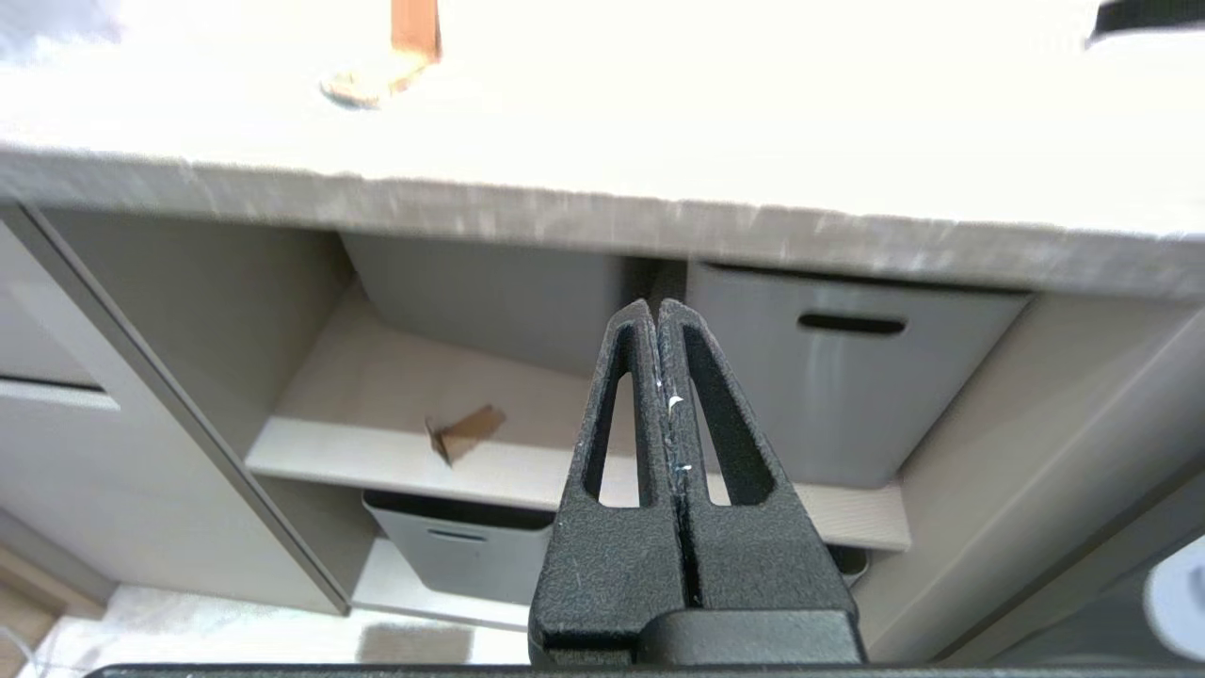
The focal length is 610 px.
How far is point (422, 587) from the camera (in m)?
0.97
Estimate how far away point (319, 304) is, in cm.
78.2
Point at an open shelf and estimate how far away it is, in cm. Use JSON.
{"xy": [396, 462], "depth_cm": 66.9}
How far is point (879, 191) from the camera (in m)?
0.29
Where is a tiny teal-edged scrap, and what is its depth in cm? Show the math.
Location: (462, 433)
Edge pixels: (430, 444), (499, 428)
Size in pixels = sqrt((499 - 430)**2 + (444 - 428)**2) = 71 px
True size ~ 7.8 cm
Depth = focal length * true size / size in pixels = 610 * 7.8 / 71 = 67.0 cm
